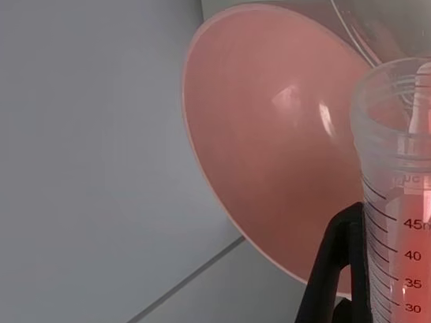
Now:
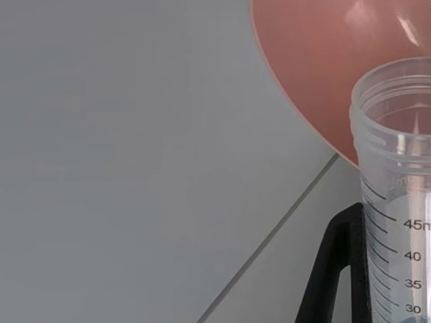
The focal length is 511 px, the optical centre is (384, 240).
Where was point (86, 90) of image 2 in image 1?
out of view
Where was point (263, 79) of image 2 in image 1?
[175, 147]
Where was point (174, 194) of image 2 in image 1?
[46, 239]
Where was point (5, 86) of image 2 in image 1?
out of view
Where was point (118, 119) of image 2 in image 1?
[8, 142]
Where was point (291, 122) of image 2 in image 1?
[194, 197]
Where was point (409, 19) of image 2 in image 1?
[331, 114]
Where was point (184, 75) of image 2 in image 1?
[94, 119]
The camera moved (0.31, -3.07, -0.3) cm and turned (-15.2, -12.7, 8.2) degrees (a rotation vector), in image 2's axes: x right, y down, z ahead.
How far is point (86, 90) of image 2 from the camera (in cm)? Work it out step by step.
In image 1: out of view, so can't triangulate
Depth: about 25.8 cm
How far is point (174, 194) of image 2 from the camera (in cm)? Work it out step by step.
In image 1: (46, 239)
Lens distortion: small
Corrected for the turn = (46, 239) rotated by (15.2, 12.7, -8.2) degrees = (178, 145)
Parallax in y = 145 - 194 = -49 px
Pixels from centre = 145 - 240 = -95 px
Depth = (focal length * move down - pixels from centre * move ahead) / parallax = (511 * (-3.07) - (-95) * (-0.3)) / (-49) = (-1568.77 - 28.5) / (-49) = -1597.27 / (-49) = 32.6 cm
